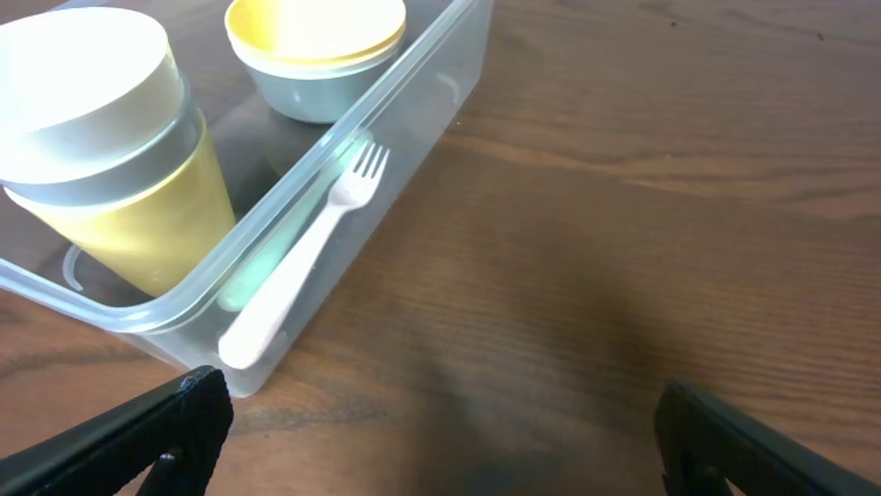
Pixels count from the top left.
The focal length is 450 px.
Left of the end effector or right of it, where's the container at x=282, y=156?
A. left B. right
A
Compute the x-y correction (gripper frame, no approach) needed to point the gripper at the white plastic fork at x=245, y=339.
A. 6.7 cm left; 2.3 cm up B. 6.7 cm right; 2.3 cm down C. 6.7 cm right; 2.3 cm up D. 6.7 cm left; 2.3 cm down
D
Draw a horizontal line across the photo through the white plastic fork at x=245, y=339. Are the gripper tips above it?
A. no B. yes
A
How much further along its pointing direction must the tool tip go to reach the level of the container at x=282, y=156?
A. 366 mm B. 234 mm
B
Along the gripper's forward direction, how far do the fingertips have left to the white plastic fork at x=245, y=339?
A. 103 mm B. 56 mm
B
